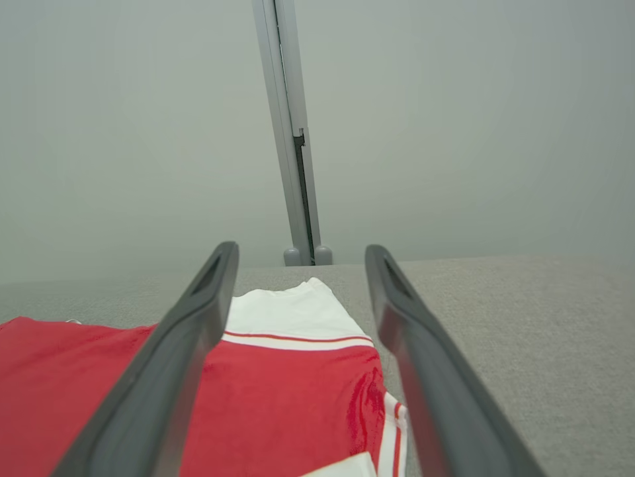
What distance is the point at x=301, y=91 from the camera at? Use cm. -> about 59.4 centimeters
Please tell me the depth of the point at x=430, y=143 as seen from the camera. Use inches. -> about 24.2 inches
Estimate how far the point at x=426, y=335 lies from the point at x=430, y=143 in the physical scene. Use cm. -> about 60.7 centimeters
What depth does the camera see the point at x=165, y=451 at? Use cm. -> about 5.6 centimeters
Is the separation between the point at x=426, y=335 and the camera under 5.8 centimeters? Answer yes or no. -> no
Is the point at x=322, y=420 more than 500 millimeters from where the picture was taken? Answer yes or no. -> no
